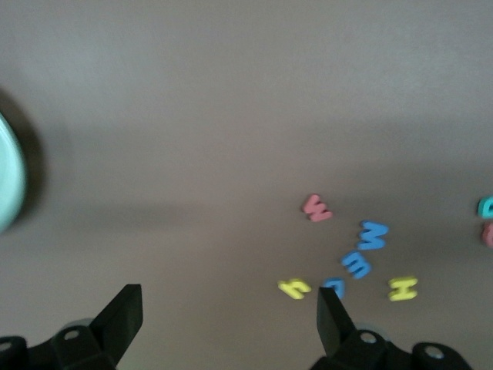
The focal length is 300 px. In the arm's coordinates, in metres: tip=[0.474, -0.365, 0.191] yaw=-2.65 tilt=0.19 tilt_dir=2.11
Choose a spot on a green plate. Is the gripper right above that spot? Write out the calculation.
Green plate: pixel (12, 166)
Where the gripper would land: (238, 193)
Error right in the image ~ -0.245 m
Error up in the image ~ 0.045 m
Image right, in the arm's axes = (cos(yaw), sin(yaw)) = (cos(-2.65), sin(-2.65)) = (-0.882, -0.472)
Image up, in the arm's axes = (-sin(yaw), cos(yaw)) = (0.472, -0.882)
Move = error right * image right + error up * image up = -0.245 * (-0.882, -0.472) + 0.045 * (0.472, -0.882) = (0.237, 0.076) m
New position = tip + move = (0.474, -0.365) + (0.237, 0.076) = (0.711, -0.289) m
Length of the move = sqrt(0.237**2 + 0.076**2) = 0.249 m
Lined up (within 0.02 m)? 0.249 >= 0.02, so no
